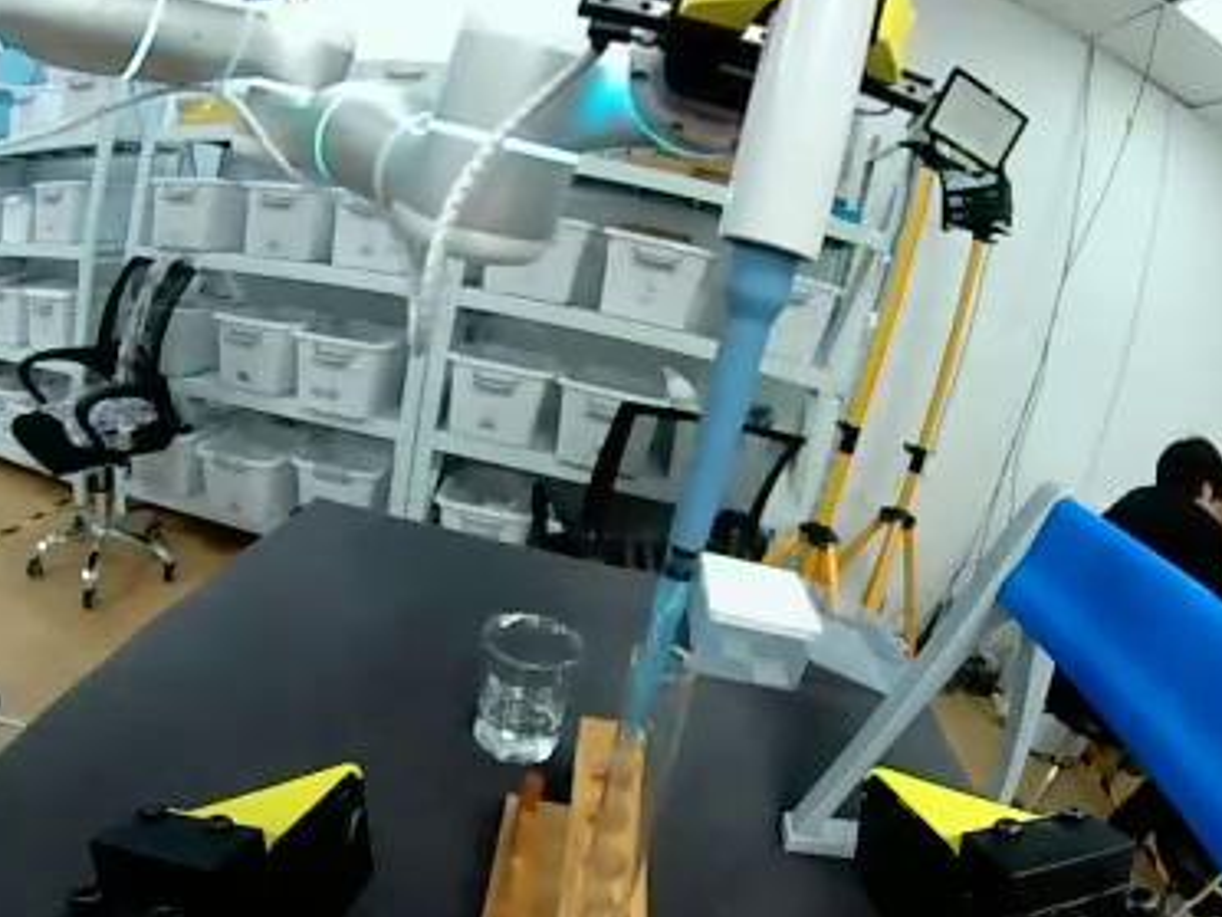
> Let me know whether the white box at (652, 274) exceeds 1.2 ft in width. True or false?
False.
